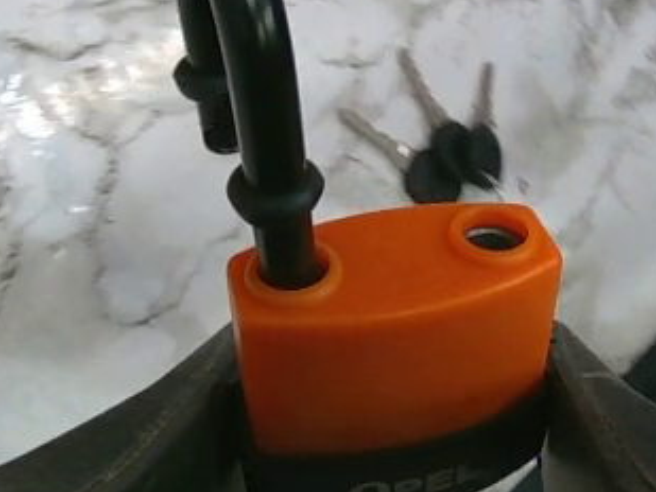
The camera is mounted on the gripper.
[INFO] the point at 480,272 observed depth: 10.0 cm.
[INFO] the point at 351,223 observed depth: 10.8 cm.
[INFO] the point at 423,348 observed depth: 9.8 cm.
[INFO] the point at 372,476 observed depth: 10.7 cm.
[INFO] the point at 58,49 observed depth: 28.1 cm.
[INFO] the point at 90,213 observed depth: 28.1 cm.
